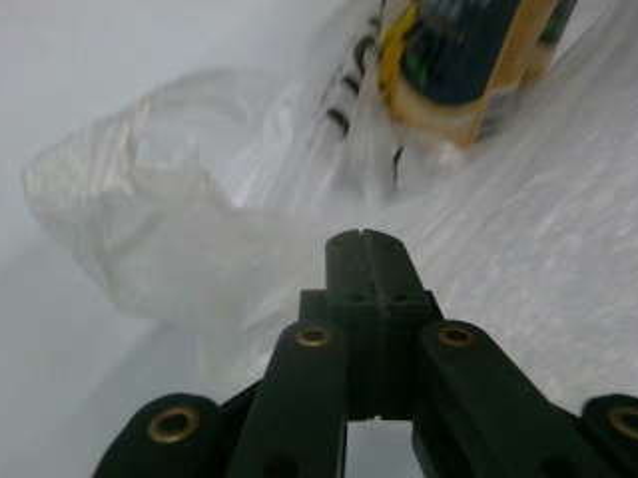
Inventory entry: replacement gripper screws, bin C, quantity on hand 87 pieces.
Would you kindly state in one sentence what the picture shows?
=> The picture shows a black gripper in front of a translucent plastic bag and a colourful packaged item on a pale surface.
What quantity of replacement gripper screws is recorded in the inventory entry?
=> The recorded quantity is 87 pieces.
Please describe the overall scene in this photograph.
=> A black robotic gripper with its fingers closed extends up from the bottom of the view, above a pale surface. Beyond it lies a crumpled, translucent plastic bag with some black markings. Near the top, a packaged item with dark blue, yellow and tan colouring is partly visible.
Estimate the camera's range to the point @ x=463, y=60. Measure in centimetres. Answer in JSON.
=> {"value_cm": 16.7}
how far the surface at x=134, y=397 from the surface at x=491, y=126
Measure in centimetres. Answer in JSON.
=> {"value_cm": 19.4}
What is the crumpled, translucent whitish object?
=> A plastic bag.
